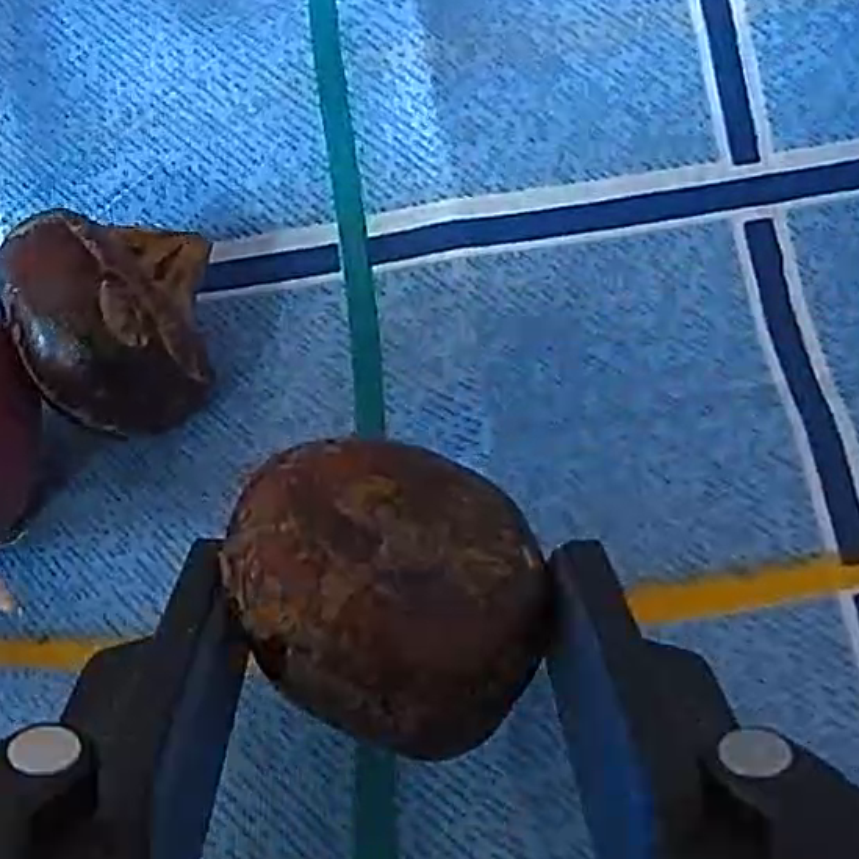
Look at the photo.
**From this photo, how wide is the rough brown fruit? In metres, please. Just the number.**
0.039

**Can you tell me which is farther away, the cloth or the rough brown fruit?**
cloth

